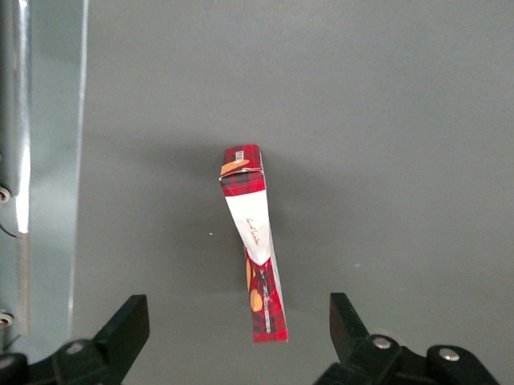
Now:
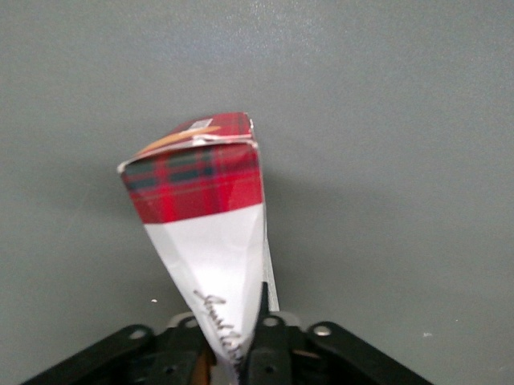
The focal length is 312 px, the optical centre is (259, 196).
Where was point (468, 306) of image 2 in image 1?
[381, 250]
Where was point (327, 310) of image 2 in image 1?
[301, 246]
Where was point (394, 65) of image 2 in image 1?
[340, 121]
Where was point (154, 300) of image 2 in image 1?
[211, 233]
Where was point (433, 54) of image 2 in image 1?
[360, 117]
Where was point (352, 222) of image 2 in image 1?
[316, 199]
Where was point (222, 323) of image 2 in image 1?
[249, 231]
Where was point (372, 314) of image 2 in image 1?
[326, 250]
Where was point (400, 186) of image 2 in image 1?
[342, 182]
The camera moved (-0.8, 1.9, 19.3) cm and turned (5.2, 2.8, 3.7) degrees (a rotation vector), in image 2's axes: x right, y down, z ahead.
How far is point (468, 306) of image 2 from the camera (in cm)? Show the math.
In image 1: (381, 250)
Lens distortion: small
Corrected for the turn = (381, 250) rotated by (-5.2, -2.8, -3.7) degrees = (370, 271)
Disparity in x = 370 - 468 = -98 px
Pixels from centre = 370 - 259 = 111 px
Depth = (focal length * move right - pixels from centre * move ahead) / disparity = (312 * (-0.8) - 111 * 19.3) / (-98) = (-249.6 - 2142.3) / (-98) = -2391.9 / (-98) = 24.4 cm
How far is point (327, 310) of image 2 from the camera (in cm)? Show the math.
In image 1: (301, 246)
Lens distortion: small
Corrected for the turn = (301, 246) rotated by (-5.2, -2.8, -3.7) degrees = (290, 273)
Disparity in x = 290 - 327 = -37 px
Pixels from centre = 290 - 259 = 31 px
Depth = (focal length * move right - pixels from centre * move ahead) / disparity = (312 * (-0.8) - 31 * 19.3) / (-37) = (-249.6 - 598.3) / (-37) = -847.9 / (-37) = 22.9 cm
